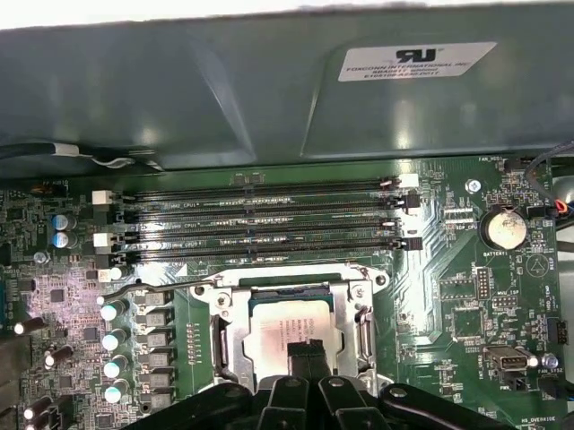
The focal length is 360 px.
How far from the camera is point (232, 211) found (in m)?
0.18

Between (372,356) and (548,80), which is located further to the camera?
(372,356)

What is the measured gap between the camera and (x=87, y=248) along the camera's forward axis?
7.25 inches

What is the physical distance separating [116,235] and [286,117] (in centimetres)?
10.8

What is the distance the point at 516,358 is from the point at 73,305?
0.23m

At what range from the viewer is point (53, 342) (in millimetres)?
184

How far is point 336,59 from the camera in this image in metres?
0.07

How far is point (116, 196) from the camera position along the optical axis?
173 mm

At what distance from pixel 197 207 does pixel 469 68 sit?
0.14 metres

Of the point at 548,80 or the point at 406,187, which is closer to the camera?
the point at 548,80

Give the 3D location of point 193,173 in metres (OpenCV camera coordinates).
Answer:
(-0.048, -0.024, 0.185)

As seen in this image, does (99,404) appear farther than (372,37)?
Yes

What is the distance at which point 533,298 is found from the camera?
0.19 meters

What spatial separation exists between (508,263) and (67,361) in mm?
237

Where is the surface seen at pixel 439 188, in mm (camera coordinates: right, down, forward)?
(82, -16, 187)

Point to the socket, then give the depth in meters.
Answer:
(221,339), 0.181 meters

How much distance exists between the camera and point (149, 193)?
0.603ft

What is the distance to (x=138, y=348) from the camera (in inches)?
7.24

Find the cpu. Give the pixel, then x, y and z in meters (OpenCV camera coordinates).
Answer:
(272, 326), at (-0.006, 0.054, 0.177)
